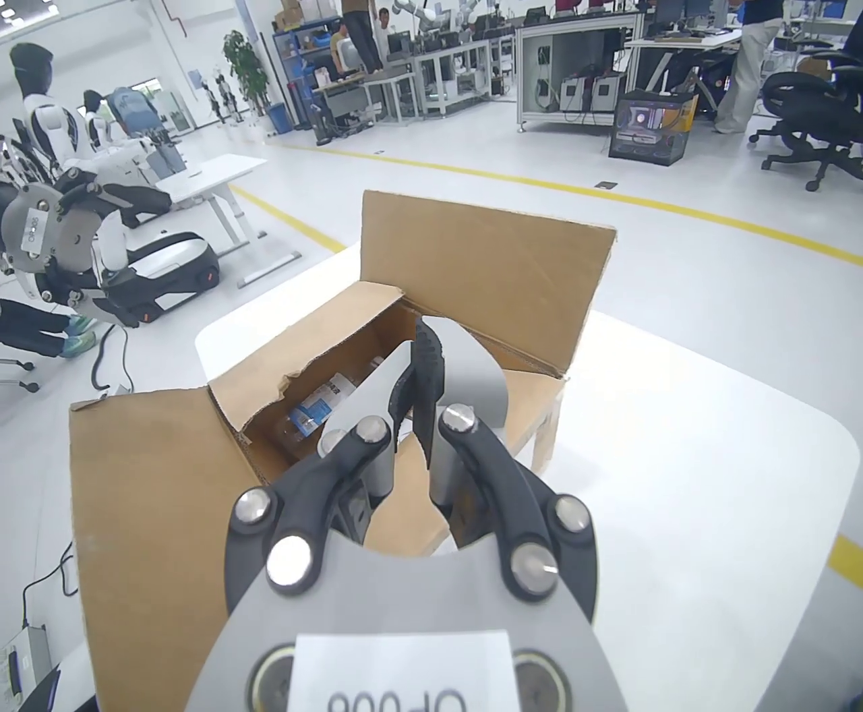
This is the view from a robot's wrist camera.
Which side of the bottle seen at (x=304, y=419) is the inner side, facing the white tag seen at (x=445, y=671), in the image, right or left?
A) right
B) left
A
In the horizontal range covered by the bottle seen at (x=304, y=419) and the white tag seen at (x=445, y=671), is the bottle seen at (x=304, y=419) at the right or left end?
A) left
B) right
A
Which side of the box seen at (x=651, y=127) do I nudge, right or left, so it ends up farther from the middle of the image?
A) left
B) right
A
